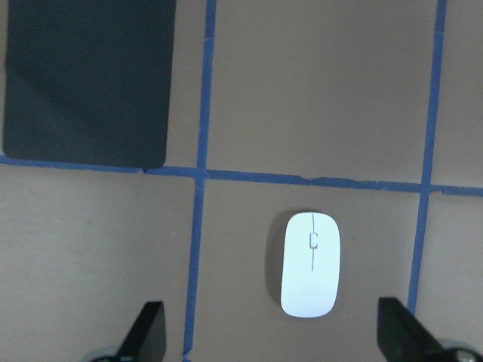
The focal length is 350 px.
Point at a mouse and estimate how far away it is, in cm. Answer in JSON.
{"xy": [312, 235], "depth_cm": 34.7}
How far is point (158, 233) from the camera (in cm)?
36.3
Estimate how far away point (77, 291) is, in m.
0.366
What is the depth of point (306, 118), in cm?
35.9
